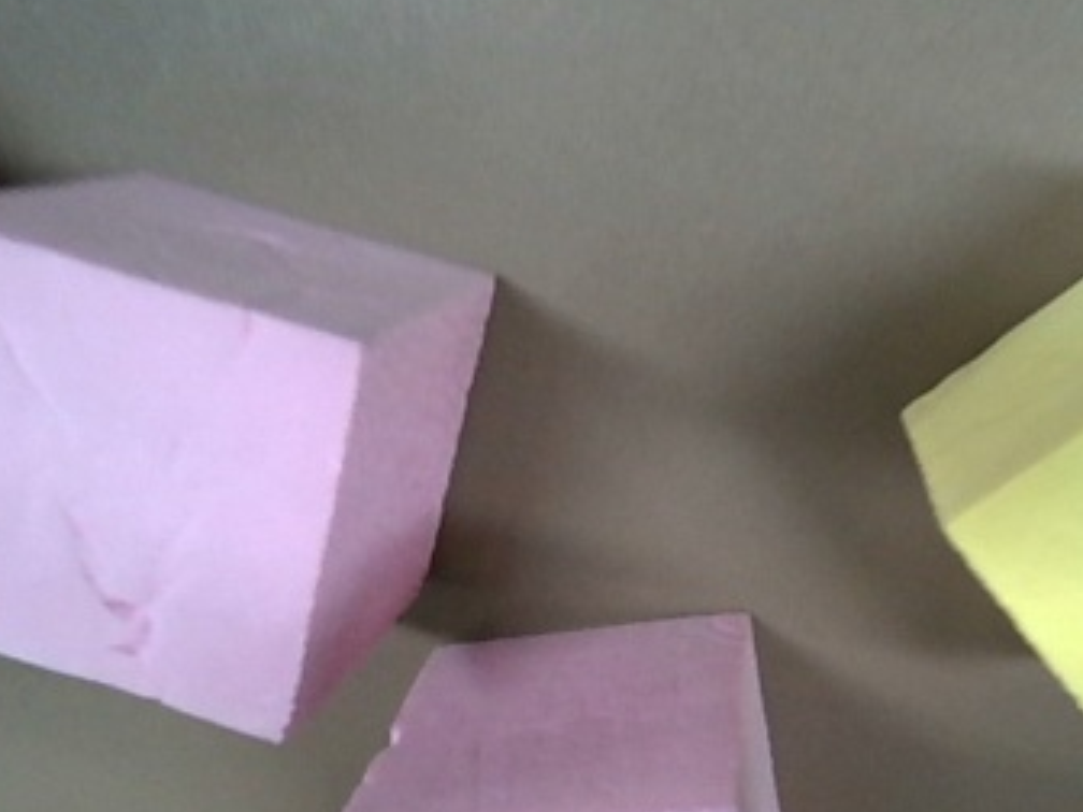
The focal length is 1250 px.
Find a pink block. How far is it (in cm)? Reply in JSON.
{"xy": [172, 404], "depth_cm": 15.9}
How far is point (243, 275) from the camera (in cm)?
17.0
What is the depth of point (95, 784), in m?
0.253
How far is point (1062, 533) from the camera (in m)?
0.157
